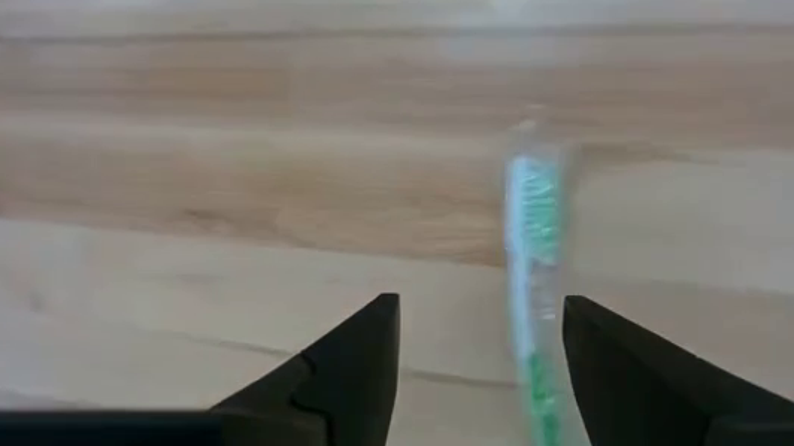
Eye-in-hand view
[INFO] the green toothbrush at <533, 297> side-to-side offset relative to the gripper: right 2cm
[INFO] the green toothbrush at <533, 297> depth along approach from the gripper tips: 5cm
